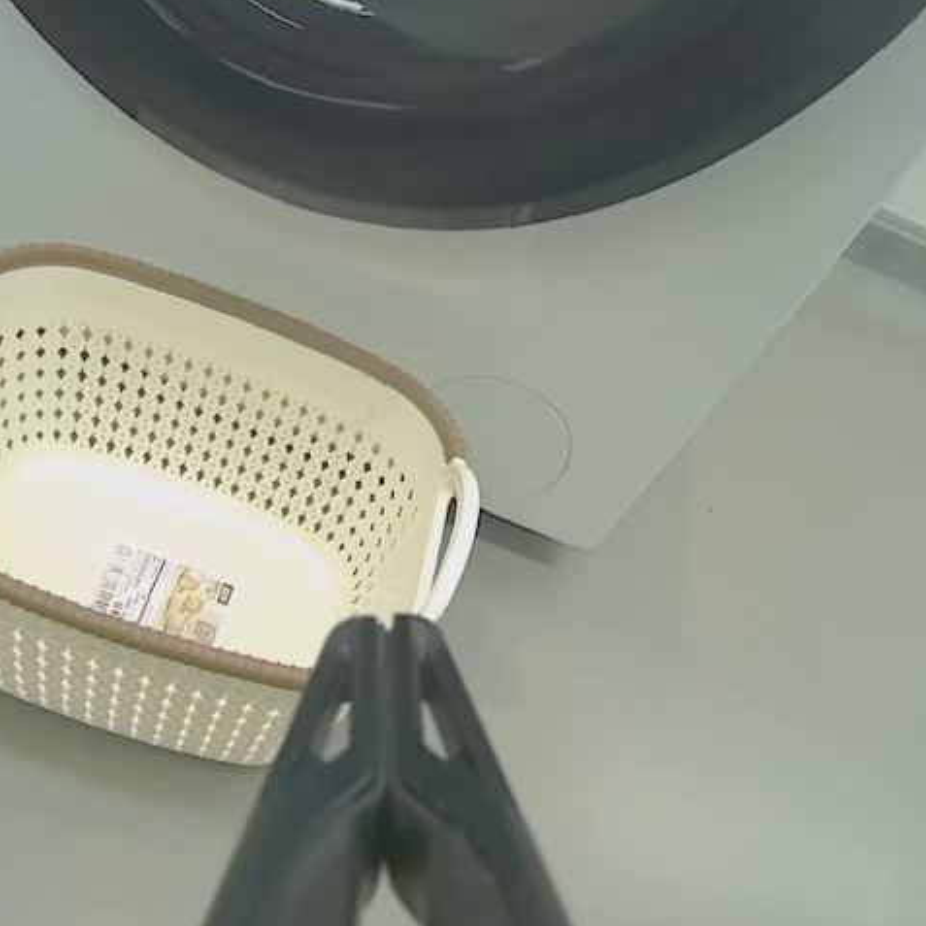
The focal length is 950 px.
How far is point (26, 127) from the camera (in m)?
0.52
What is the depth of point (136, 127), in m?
0.51
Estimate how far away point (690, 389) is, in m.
0.55
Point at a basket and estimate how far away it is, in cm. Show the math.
Pixel: (309, 414)
Endpoints: (61, 715), (222, 294)
Size in pixels = sqrt((222 - 61)**2 + (715 - 294)**2) = 451 px
Real size ~ 24.4 cm
Distance from the camera = focal length * real size / size in pixels = 950 * 24.4 / 451 = 51.4 cm
